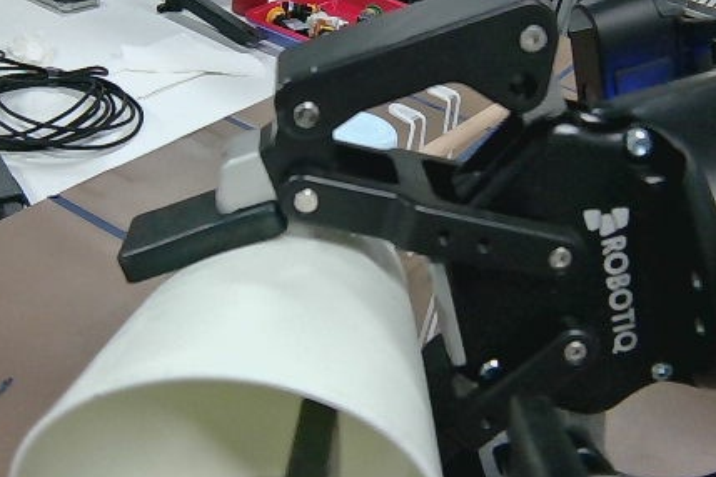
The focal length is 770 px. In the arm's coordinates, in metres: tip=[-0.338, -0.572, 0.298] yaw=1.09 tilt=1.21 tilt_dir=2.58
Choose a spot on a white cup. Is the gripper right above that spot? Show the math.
White cup: pixel (176, 422)
Where the gripper would land: (427, 475)
Offset right in the picture: about -0.057 m
Offset up in the picture: about 0.018 m
Picture right, in the arm's axes = (cos(yaw), sin(yaw)) = (cos(1.09), sin(1.09)) = (0.462, 0.887)
Picture up, in the arm's axes = (-sin(yaw), cos(yaw)) = (-0.887, 0.462)
Move = offset right * picture right + offset up * picture up = -0.057 * (0.462, 0.887) + 0.018 * (-0.887, 0.462) = (-0.042, -0.042) m
Goal = tip + move = (-0.338, -0.572) + (-0.042, -0.042) = (-0.380, -0.614) m
Distance to move = sqrt((-0.042)^2 + (-0.042)^2) = 0.059 m
Lined up (within 0.02 m)? 0.059 >= 0.02, so no
